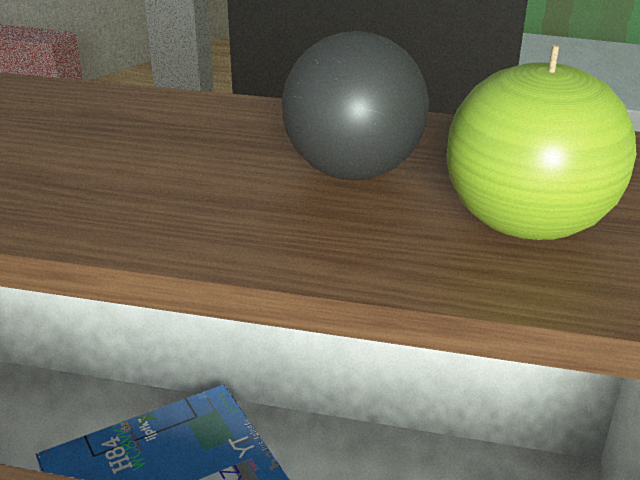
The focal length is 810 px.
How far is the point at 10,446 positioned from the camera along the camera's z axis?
43.4cm

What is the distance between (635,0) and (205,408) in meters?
3.207

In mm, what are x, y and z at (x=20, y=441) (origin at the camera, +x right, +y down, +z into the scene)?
(-161, 108, 437)

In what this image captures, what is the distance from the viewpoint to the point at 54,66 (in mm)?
2888

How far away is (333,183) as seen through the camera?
379 mm

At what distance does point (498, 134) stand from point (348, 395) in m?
0.194

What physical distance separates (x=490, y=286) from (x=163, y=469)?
7.09 inches

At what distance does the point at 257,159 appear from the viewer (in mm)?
400

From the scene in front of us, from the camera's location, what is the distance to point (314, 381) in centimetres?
44.4

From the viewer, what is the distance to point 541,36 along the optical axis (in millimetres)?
2649

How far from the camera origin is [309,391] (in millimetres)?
449

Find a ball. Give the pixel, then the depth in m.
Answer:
(355, 105), 0.338 m

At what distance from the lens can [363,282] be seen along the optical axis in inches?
12.29

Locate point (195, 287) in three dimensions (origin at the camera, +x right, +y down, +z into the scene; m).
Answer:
(-0.048, 0.018, 0.315)

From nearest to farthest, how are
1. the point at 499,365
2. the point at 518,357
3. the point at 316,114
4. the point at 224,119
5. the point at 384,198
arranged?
the point at 518,357 → the point at 316,114 → the point at 384,198 → the point at 499,365 → the point at 224,119

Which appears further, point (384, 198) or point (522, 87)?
point (384, 198)

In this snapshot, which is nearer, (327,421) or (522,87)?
(522,87)

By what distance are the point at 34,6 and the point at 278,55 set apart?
65.53 inches
